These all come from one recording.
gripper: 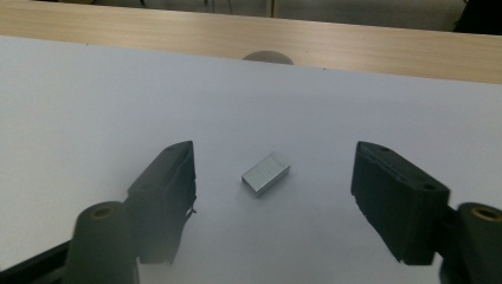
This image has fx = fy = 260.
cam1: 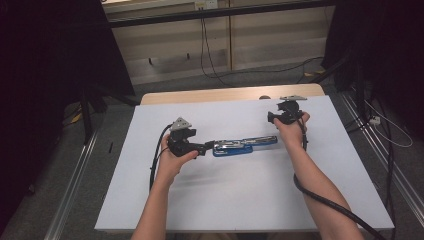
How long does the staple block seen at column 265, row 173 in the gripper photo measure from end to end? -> 1.0 inches
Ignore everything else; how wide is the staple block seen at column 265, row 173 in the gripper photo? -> 0.6 inches
